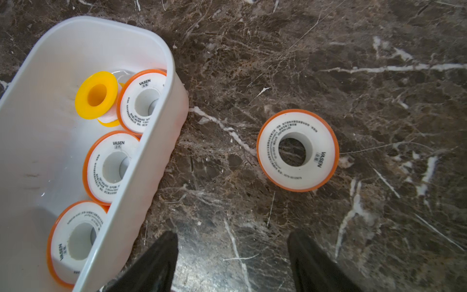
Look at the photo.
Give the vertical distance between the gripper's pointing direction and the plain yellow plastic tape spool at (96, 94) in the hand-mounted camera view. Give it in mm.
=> Moving 50mm up aligns it.
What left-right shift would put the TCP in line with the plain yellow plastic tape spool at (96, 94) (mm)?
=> Something like 168mm left.
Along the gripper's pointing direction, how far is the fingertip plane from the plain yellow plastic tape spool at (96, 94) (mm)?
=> About 139mm along the axis.
